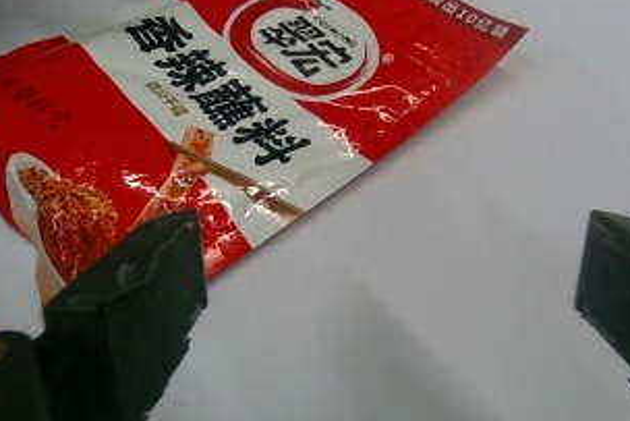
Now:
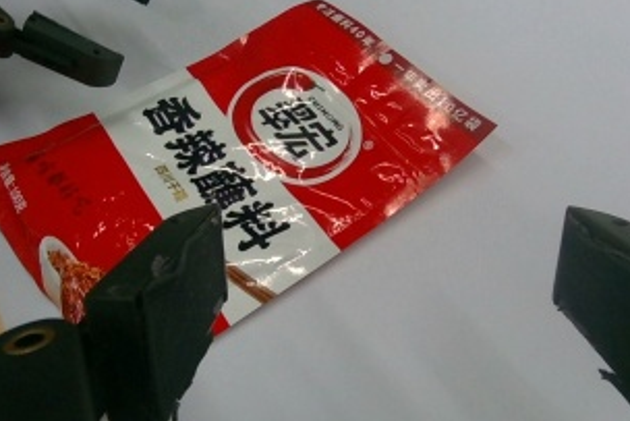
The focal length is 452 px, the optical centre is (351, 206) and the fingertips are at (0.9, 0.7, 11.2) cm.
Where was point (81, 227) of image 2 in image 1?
[61, 141]
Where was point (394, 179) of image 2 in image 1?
[419, 92]
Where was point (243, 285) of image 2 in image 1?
[265, 201]
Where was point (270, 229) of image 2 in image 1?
[288, 144]
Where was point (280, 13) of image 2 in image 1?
out of view
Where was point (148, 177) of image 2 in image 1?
[138, 92]
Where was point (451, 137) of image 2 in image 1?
[477, 47]
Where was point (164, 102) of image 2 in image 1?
[150, 21]
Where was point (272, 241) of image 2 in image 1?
[293, 156]
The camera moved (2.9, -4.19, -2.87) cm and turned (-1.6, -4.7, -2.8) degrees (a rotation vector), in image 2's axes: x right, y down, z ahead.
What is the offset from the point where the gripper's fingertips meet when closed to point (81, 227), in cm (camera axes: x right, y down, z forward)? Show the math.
In image 1: (61, 141)
Lens distortion: small
With the camera's turn undone = (61, 141) rotated by (1.6, 4.7, 2.8) degrees = (113, 119)
Disparity in y = 119 - 227 = -108 px
Pixels from centre = 119 - 206 = -87 px
Depth = (focal length × move down - pixels from centre × move ahead) / disparity = (452 × (-4.19) - (-87) × (-2.87)) / (-108) = (-1893.88 - 249.69) / (-108) = -2143.57 / (-108) = 19.8 cm
Right of the camera = (x - centre x) × depth / focal length = (81 - 351) × 19.8 / 452 = -11.8 cm
Down from the camera = (y - centre y) × depth / focal length = (227 - 206) × 19.8 / 452 = 0.9 cm
Offset = (right, down, depth) - fingertips = (-11.8, 0.9, 19.8) - (0.9, 0.7, 11.2) = (-12.7, 0.2, 8.6) cm
Is that point where the fingertips would close? no
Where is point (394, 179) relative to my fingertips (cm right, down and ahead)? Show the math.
In image 1: (419, 92)
Lens distortion: small
With the camera's turn undone = (419, 92) rotated by (1.6, 4.7, 2.8) degrees = (464, 81)
Disparity in y = 81 - 179 = -98 px
Pixels from centre = 81 - 206 = -125 px
Depth = (focal length × move down - pixels from centre × move ahead) / disparity = (452 × (-4.19) - (-125) × (-2.87)) / (-98) = (-1893.88 - 358.75) / (-98) = -2252.63 / (-98) = 23.0 cm
Right of the camera = (x - centre x) × depth / focal length = (394 - 351) × 23.0 / 452 = 2.2 cm
Down from the camera = (y - centre y) × depth / focal length = (179 - 206) × 23.0 / 452 = -1.4 cm
Offset = (right, down, depth) - fingertips = (2.2, -1.4, 23.0) - (0.9, 0.7, 11.2) = (1.3, -2.1, 11.8) cm
Is that point where the fingertips would close? no
